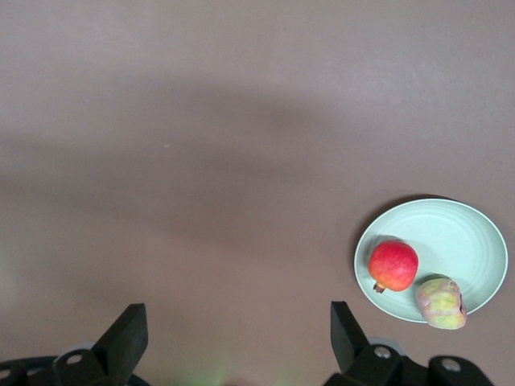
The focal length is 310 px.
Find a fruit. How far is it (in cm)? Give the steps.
Pixel: (394, 260)
Endpoints: (368, 266), (418, 266)
Size in pixels = 418 − 368 = 50 px
Actual size ≈ 7.2 cm
Depth = focal length × actual size / size in pixels = 310 × 7.2 / 50 = 44.6 cm
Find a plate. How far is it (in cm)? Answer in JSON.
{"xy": [459, 244], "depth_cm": 49.6}
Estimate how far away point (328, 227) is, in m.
0.539
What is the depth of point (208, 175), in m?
0.559
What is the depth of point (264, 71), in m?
0.483
